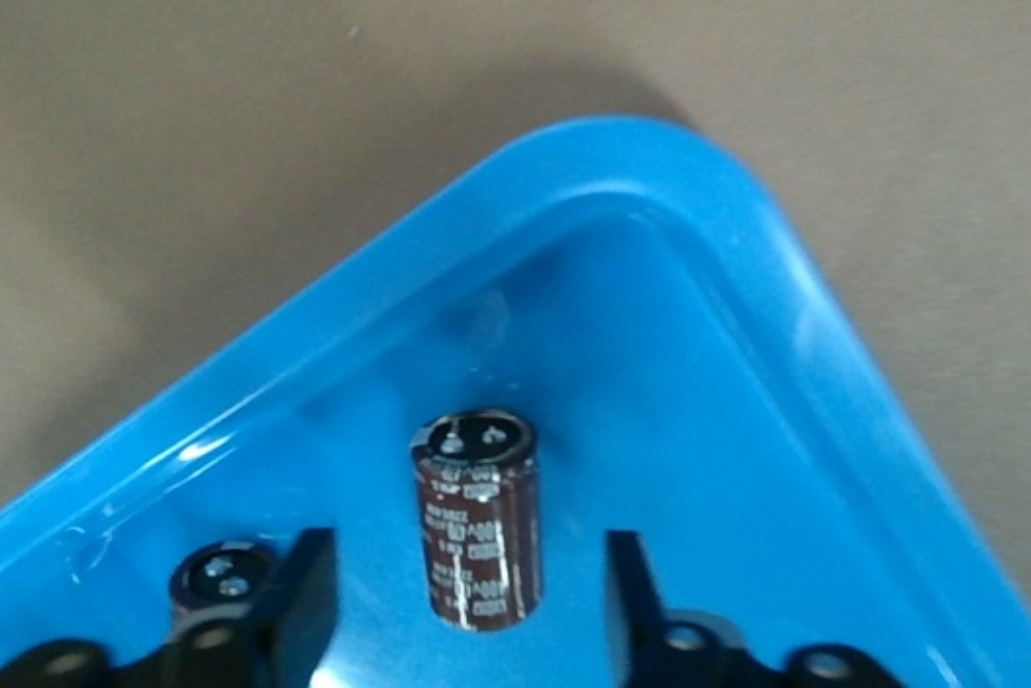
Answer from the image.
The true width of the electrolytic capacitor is 1.0 inches.
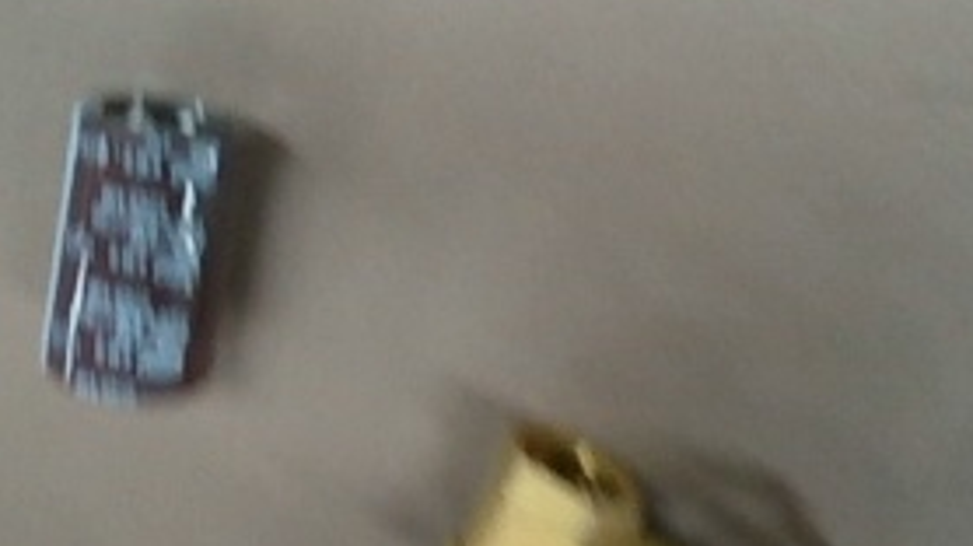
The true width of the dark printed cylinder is 1.0 inches.
